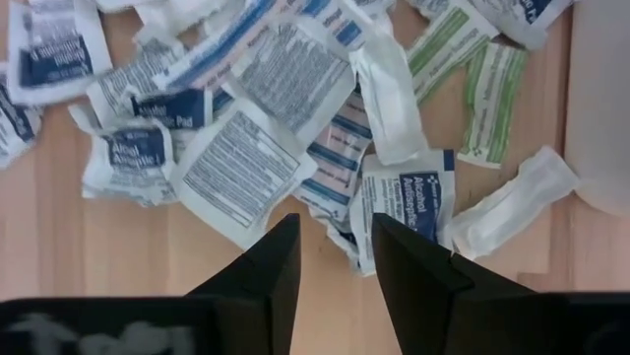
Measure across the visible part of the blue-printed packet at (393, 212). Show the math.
Physical size ≈ 4.6 cm
Endpoints: (351, 216), (453, 208)
Size in the image = sqrt((453 - 351)^2 + (216 - 208)^2) = 102 px
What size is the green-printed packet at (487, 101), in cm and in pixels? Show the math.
Physical size ≈ 5.3 cm
Endpoints: (474, 163), (500, 45)
Size in the image = sqrt((500 - 474)^2 + (163 - 45)^2) = 121 px
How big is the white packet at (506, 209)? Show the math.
Physical size ≈ 5.9 cm
Endpoints: (458, 248), (564, 163)
Size in the image = sqrt((564 - 458)^2 + (248 - 163)^2) = 136 px
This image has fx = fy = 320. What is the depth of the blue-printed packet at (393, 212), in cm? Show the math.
Distance from the camera = focal length * physical size / size in the image = 320 * 4.6 / 102 = 14.4 cm
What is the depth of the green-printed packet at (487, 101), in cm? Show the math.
Distance from the camera = focal length * physical size / size in the image = 320 * 5.3 / 121 = 14.0 cm
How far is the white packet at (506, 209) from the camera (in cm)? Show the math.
Distance from the camera = focal length * physical size / size in the image = 320 * 5.9 / 136 = 13.9 cm
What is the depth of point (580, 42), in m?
0.136
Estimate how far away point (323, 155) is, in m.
0.149
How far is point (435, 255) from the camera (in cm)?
7.6
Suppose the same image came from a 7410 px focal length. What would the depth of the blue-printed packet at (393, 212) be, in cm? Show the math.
Distance from the camera = focal length * physical size / size in the image = 7410 * 4.6 / 102 = 334.2 cm
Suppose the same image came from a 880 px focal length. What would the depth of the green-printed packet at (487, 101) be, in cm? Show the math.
Distance from the camera = focal length * physical size / size in the image = 880 * 5.3 / 121 = 38.5 cm
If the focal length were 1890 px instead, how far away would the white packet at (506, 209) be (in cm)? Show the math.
Distance from the camera = focal length * physical size / size in the image = 1890 * 5.9 / 136 = 82.0 cm
